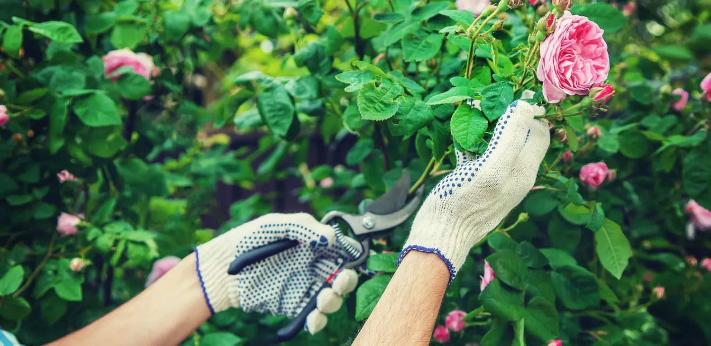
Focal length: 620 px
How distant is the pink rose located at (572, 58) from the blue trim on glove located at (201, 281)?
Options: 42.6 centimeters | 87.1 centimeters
42.6 centimeters
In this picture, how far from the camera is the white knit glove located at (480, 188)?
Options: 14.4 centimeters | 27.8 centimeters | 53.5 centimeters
53.5 centimeters
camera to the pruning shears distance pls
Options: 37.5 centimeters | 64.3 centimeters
64.3 centimeters
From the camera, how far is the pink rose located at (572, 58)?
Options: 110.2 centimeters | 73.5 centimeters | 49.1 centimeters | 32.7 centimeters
49.1 centimeters
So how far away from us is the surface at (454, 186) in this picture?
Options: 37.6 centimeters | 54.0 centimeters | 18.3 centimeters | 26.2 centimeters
54.0 centimeters
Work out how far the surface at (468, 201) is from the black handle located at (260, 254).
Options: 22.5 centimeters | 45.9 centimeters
22.5 centimeters
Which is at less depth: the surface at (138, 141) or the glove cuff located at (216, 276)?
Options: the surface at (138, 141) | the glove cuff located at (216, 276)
the glove cuff located at (216, 276)
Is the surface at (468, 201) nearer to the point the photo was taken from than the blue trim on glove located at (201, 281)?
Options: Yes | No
Yes
